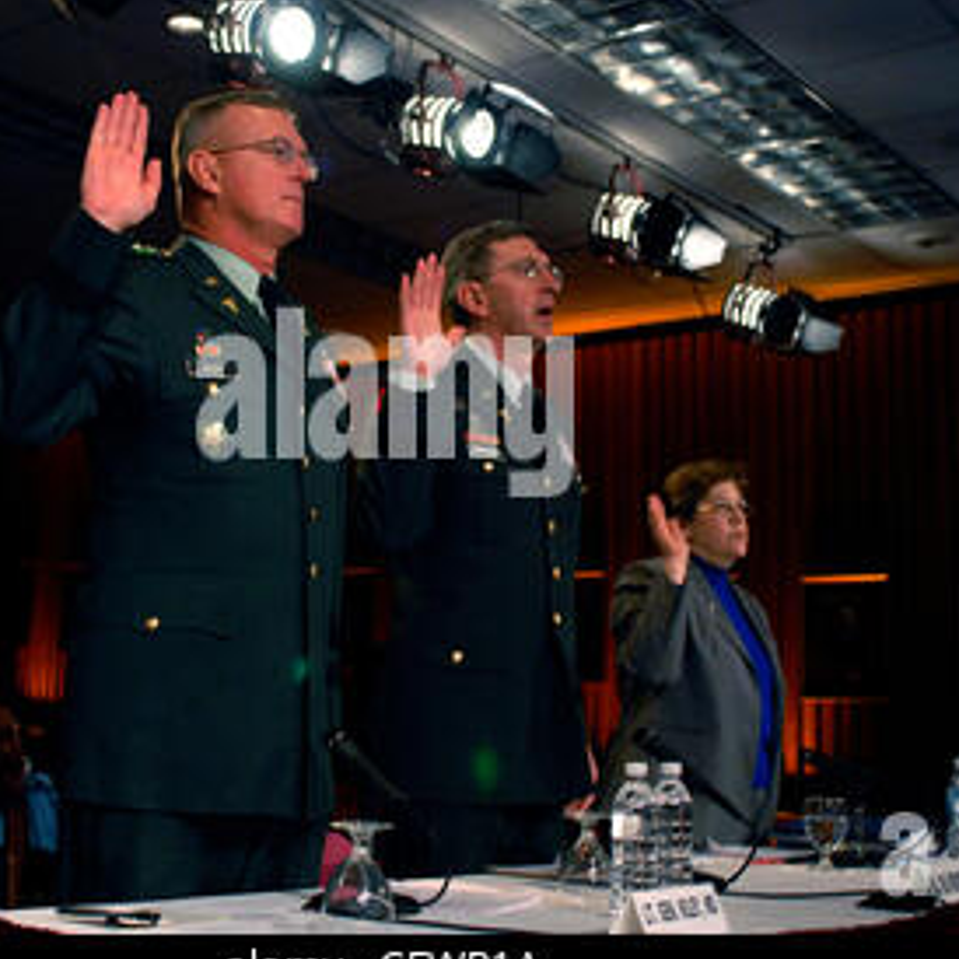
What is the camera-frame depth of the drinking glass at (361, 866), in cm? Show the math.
Edge pixels: (357, 820), (357, 919)
Real span across the line of sight ~ 9.8 cm
Apparent span = 919 - 820 = 99 px
Focal length ~ 1480 px
Depth = focal length * real span / apparent span = 1480 * 9.8 / 99 = 146.5 cm
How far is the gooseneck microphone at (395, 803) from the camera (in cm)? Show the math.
Edge pixels: (342, 730), (415, 914)
Real span across the line of sight ~ 20.3 cm
Apparent span = sqrt((415 - 342)**2 + (914 - 730)**2) = 198 px
Depth = focal length * real span / apparent span = 1480 * 20.3 / 198 = 151.7 cm
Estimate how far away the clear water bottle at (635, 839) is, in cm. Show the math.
Edge pixels: (645, 762), (614, 916)
Real span across the line of sight ~ 18.4 cm
Apparent span = sqrt((645 - 614)**2 + (916 - 762)**2) = 157 px
Depth = focal length * real span / apparent span = 1480 * 18.4 / 157 = 173.5 cm
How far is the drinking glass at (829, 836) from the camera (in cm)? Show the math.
Edge pixels: (823, 795), (823, 867)
Real span across the line of sight ~ 11.1 cm
Apparent span = 867 - 795 = 72 px
Depth = focal length * real span / apparent span = 1480 * 11.1 / 72 = 228.2 cm
